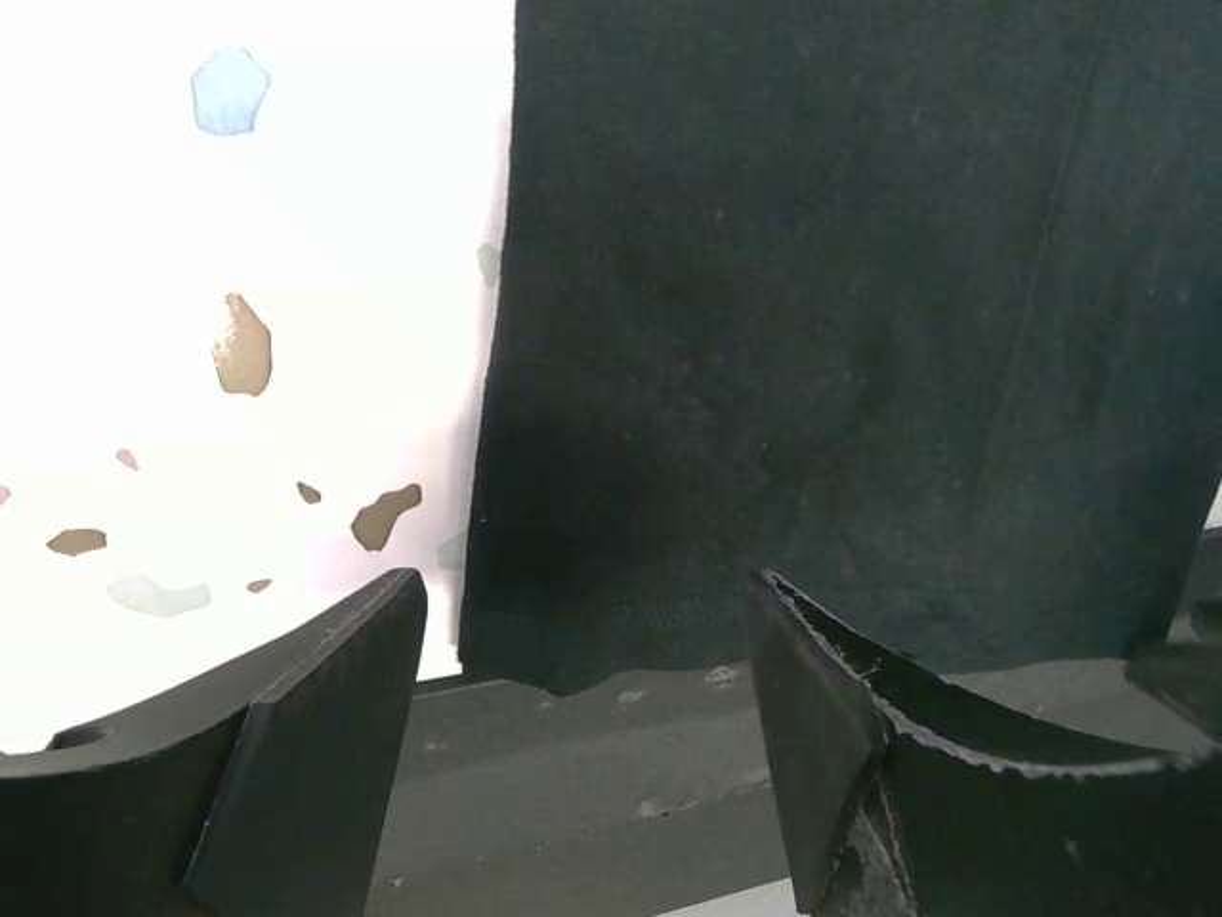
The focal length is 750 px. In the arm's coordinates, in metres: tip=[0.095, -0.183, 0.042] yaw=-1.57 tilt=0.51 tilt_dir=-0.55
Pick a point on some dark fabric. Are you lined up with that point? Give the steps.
Dark fabric: at (860, 323)
Going straight down, the gripper lands at: (547, 511)
Offset right in the picture ≈ 0.080 m
Offset up in the picture ≈ 0.041 m
Picture right, in the arm's axes = (cos(yaw), sin(yaw)) = (cos(-1.57), sin(-1.57)) = (0.001, -1.000)
Picture up, in the arm's axes = (-sin(yaw), cos(yaw)) = (1.000, 0.001)
Move = offset right × picture right + offset up × picture up = 0.080 × (0.001, -1.000) + 0.041 × (1.000, 0.001) = (0.041, -0.080) m
New position = tip + move = (0.095, -0.183) + (0.041, -0.080) = (0.136, -0.263) m
Length of the move = √(0.041² + (-0.080)²) = 0.090 m
Lined up (within 0.02 m)? 0.090 ≥ 0.02, so no
